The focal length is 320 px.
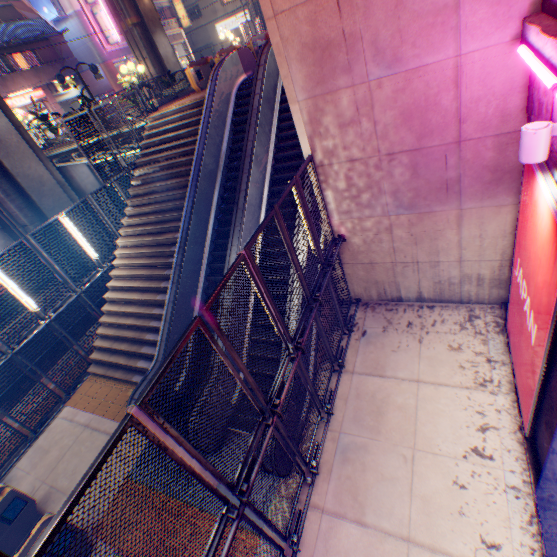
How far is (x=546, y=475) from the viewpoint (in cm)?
454

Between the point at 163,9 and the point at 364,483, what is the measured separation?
2177 inches

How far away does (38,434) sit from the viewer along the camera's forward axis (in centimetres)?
1026

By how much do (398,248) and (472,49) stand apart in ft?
14.3

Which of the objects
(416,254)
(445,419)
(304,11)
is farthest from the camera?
(416,254)

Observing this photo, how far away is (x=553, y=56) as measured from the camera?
10.9 feet

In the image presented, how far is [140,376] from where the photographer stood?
10378 millimetres

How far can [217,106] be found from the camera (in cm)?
1083

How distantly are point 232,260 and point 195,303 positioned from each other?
7.19 ft

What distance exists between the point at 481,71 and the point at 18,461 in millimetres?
14932

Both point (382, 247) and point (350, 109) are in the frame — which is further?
point (382, 247)

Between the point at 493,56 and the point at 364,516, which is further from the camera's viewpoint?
the point at 364,516

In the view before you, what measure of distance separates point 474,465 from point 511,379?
2.07m

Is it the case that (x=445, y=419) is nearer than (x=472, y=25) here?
No

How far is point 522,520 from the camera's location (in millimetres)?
5321

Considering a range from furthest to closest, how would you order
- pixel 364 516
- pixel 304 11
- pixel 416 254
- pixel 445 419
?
pixel 416 254 > pixel 445 419 > pixel 364 516 > pixel 304 11

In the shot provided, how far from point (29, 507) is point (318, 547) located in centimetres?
691

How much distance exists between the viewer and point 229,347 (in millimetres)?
4549

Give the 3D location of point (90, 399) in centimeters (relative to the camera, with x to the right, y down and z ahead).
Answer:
(-612, 391, 1069)

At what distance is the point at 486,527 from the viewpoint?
5.40 m

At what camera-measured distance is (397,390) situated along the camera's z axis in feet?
24.8

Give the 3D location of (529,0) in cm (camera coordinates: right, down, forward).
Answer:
(371, -411, 449)

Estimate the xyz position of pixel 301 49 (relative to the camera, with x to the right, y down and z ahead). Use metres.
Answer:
(0.44, -4.42, 5.94)
